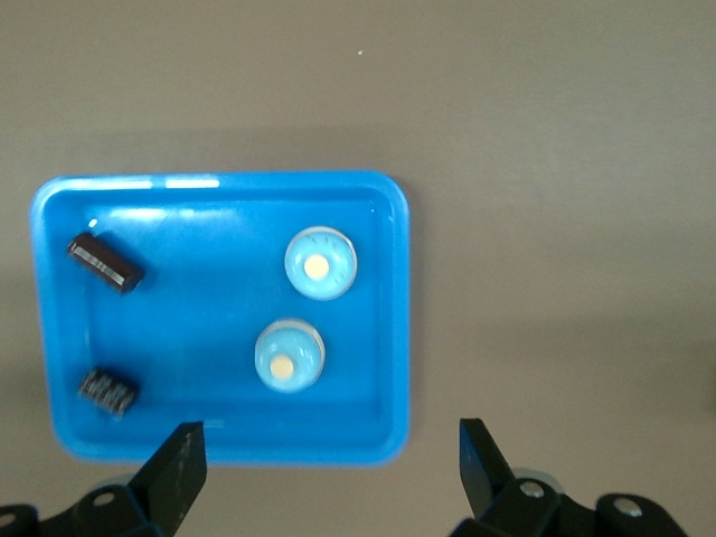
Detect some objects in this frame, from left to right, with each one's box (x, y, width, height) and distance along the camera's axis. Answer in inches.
1. blue plastic tray: [30, 171, 379, 294]; 15.9 in
2. clear round container: [255, 319, 71, 74]; 14.7 in
3. clear round container: [284, 226, 74, 75]; 14.1 in

